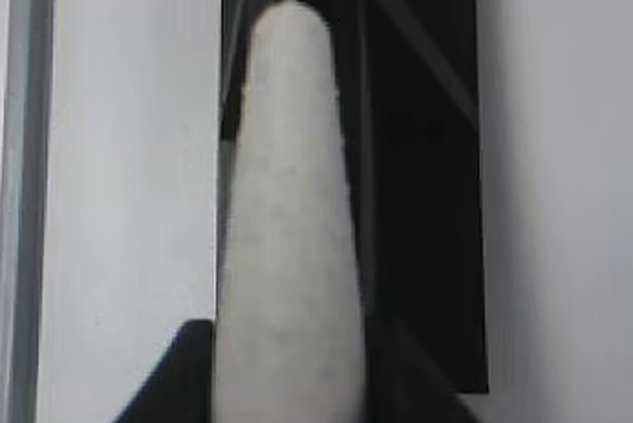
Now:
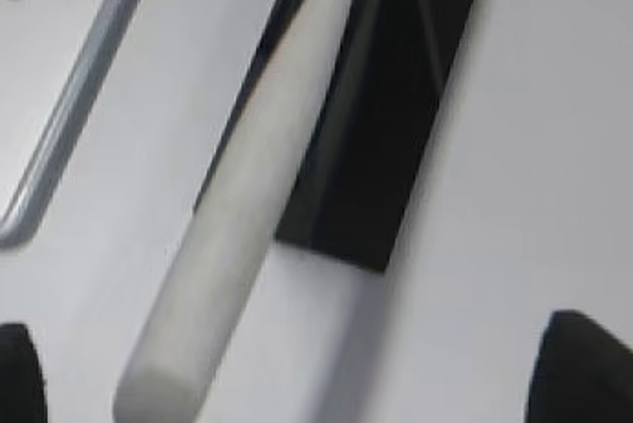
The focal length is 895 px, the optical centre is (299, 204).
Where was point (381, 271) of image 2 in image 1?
[484, 391]
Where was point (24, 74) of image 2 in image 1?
out of view
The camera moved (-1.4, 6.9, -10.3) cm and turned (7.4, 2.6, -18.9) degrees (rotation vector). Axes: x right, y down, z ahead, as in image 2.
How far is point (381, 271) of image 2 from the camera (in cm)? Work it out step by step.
Same point in image 1: (484, 391)
Lens distortion: small
With the camera's turn undone = (484, 391) rotated by (-7.4, -2.6, 18.9) degrees = (357, 558)
Disparity in y = 558 − 271 = 287 px
Pixels from centre = 558 − 204 = 354 px
Depth = (focal length × move down − pixels from centre × move ahead) / disparity = (895 × 6.9 − 354 × (-10.3)) / 287 = (6175.5 − (-3646.2)) / 287 = 9821.7 / 287 = 34.2 cm
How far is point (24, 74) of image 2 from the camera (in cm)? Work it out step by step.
Same point in image 1: out of view, so can't triangulate
Depth ≈ 36.3 cm
